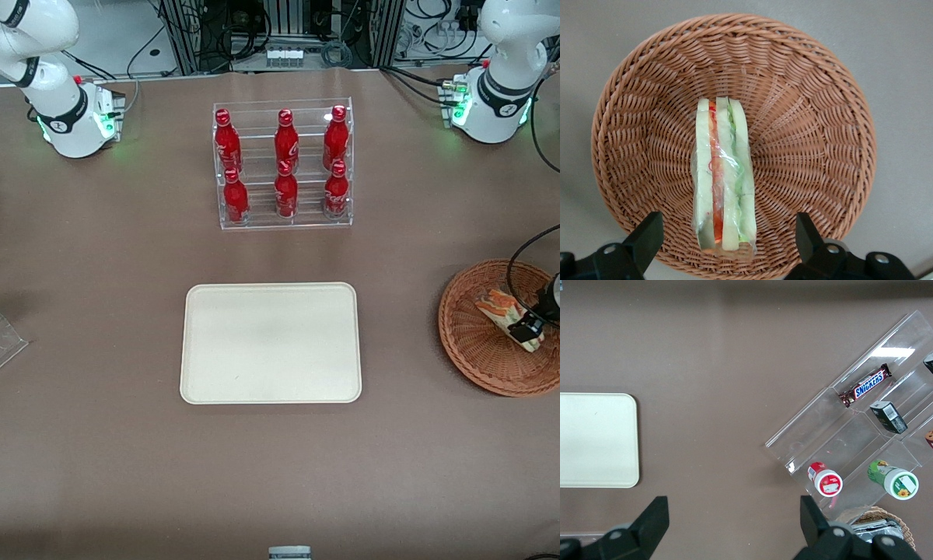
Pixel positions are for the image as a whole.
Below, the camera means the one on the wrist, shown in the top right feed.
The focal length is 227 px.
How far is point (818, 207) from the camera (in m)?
0.276
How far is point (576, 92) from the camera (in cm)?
27.5
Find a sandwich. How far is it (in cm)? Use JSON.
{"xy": [722, 186], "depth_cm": 18.5}
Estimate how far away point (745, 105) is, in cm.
25.7
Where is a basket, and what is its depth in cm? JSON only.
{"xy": [811, 117], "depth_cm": 26.0}
